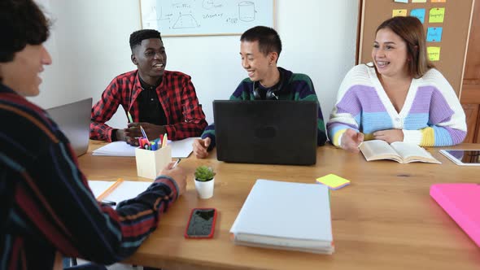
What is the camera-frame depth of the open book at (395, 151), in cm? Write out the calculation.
Edge pixels: (360, 150), (432, 155)
Real size across the line of sight ≈ 26.3 cm
Size in pixels = sqrt((432 - 360)^2 + (155 - 150)^2) = 72 px
Focal length ≈ 340 px
Depth = focal length * real size / size in pixels = 340 * 26.3 / 72 = 124.2 cm
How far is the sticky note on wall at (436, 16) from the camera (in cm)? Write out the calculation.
Edge pixels: (428, 15), (444, 15)
Real size across the line of sight ≈ 10.1 cm
Size in pixels = 444 - 428 = 16 px
Depth = focal length * real size / size in pixels = 340 * 10.1 / 16 = 214.6 cm
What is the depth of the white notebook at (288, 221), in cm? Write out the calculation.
Edge pixels: (230, 229), (332, 238)
Real size across the line of sight ≈ 22.3 cm
Size in pixels = sqrt((332 - 230)^2 + (238 - 229)^2) = 102 px
Depth = focal length * real size / size in pixels = 340 * 22.3 / 102 = 74.3 cm
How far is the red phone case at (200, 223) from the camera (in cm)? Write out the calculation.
Edge pixels: (187, 223), (215, 223)
Real size across the line of sight ≈ 6.3 cm
Size in pixels = 215 - 187 = 28 px
Depth = focal length * real size / size in pixels = 340 * 6.3 / 28 = 76.5 cm
